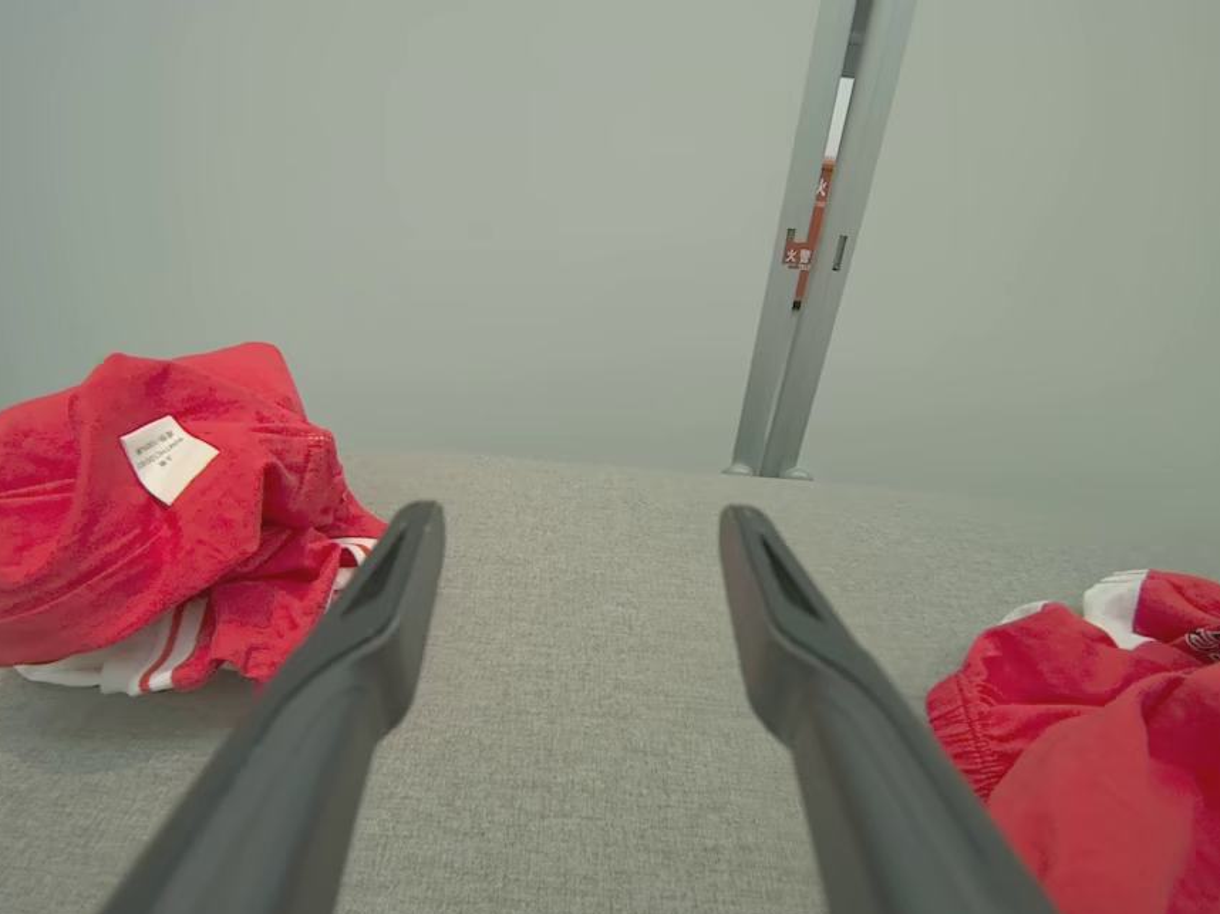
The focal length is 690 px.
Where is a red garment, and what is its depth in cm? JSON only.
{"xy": [81, 556], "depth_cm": 22.0}
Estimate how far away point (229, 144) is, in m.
0.67
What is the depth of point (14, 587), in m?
0.21
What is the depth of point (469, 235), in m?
0.70
